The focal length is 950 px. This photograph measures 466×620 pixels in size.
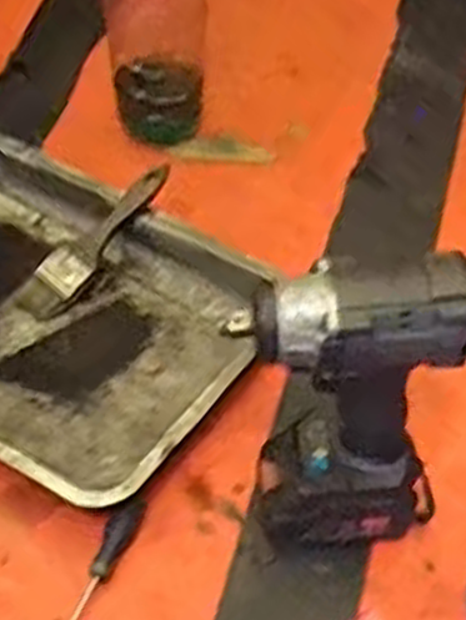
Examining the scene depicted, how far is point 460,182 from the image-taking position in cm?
100.6

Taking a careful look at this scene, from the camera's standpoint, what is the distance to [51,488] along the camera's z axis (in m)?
0.723

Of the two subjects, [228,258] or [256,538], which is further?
[228,258]

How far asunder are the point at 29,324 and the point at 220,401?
20.1 cm

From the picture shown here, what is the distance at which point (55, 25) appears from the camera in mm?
1120

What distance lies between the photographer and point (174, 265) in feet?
2.956

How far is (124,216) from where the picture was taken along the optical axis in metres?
0.908

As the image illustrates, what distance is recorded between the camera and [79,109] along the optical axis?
105.7 cm

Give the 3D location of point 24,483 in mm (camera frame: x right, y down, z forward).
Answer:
(-168, 139, 747)

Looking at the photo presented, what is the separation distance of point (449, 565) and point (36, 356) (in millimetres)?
402

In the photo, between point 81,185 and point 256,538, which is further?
point 81,185

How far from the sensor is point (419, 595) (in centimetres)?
69.5

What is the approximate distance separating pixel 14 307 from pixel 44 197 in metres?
0.135

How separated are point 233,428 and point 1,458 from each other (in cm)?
19.3

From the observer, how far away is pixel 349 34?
129.5 cm

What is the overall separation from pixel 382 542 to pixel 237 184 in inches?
16.63

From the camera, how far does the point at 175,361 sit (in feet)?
2.773

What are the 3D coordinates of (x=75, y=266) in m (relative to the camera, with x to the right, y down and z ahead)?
(-0.147, -0.039, 0.903)

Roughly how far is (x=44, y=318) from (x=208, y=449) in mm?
209

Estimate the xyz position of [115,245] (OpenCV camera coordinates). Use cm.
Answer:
(-11.0, -5.8, 91.1)
